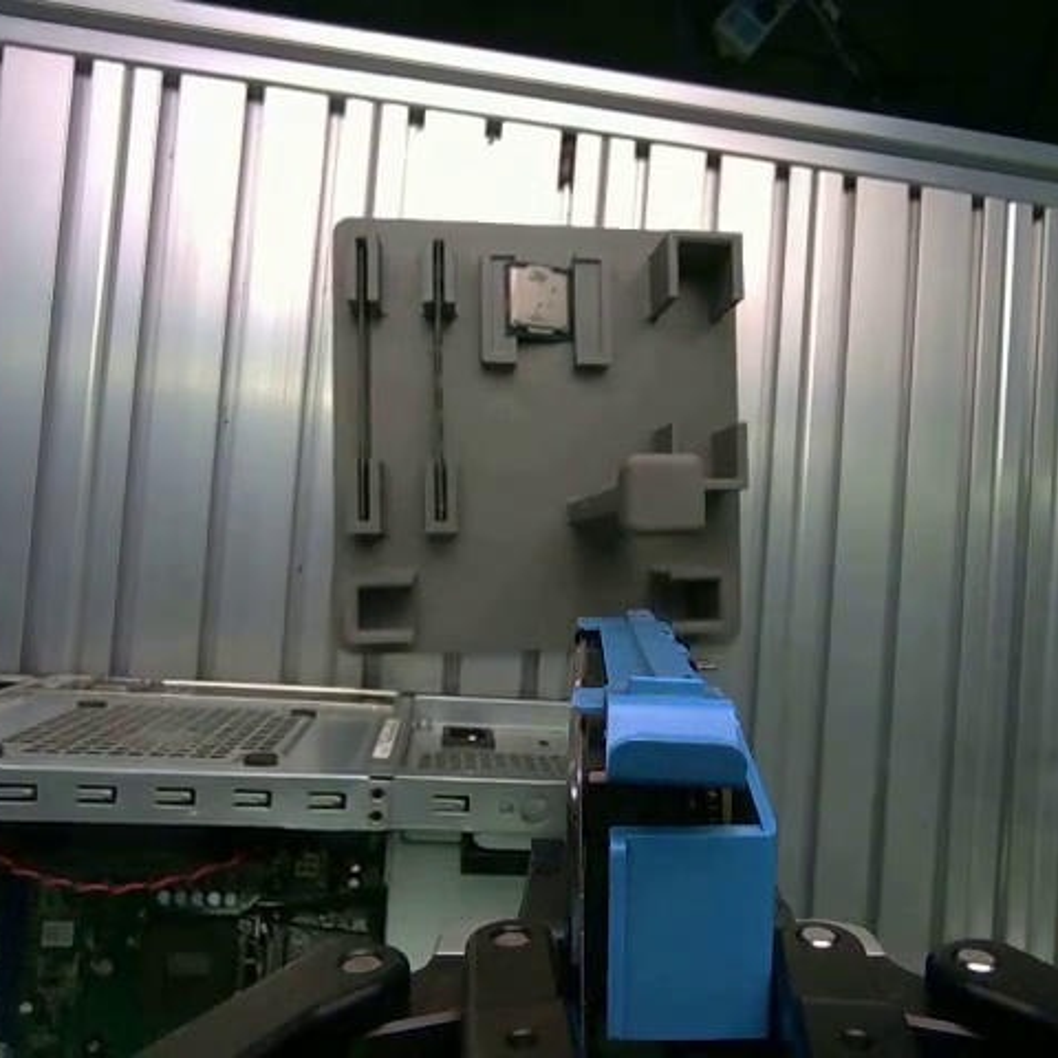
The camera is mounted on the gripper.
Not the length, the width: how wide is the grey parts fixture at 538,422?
I'd say 20.1 cm.
